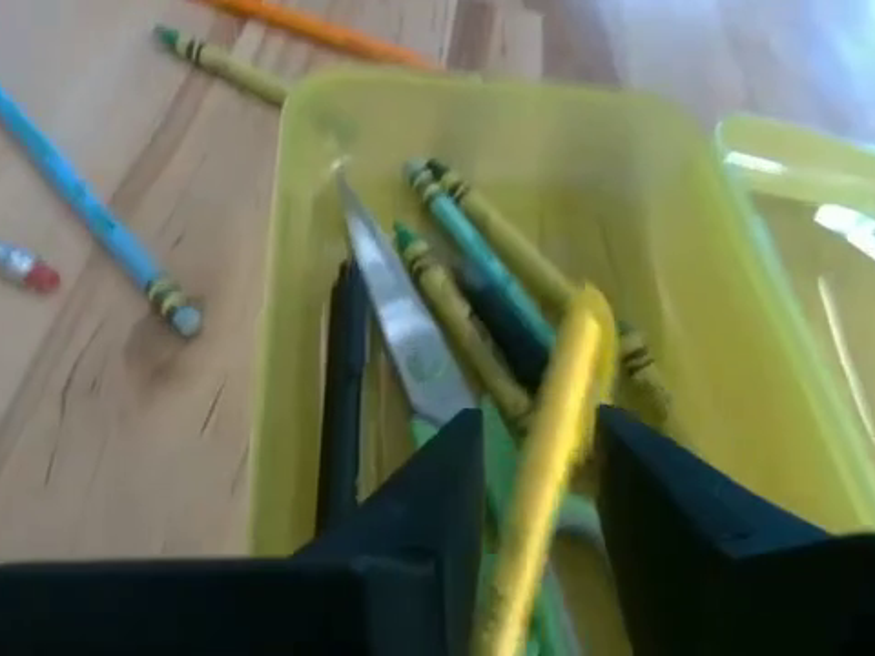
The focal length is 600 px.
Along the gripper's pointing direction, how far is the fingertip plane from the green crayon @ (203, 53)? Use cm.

Close to 16.3 centimetres.

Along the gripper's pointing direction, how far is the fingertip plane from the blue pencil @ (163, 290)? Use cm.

Close to 7.2 centimetres.

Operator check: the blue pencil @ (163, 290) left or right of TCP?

Hmm, left.

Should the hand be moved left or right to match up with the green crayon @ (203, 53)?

Left, no doubt.

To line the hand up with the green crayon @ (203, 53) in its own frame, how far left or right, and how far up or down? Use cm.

Shift 12.1 centimetres to the left and 7.7 centimetres up.

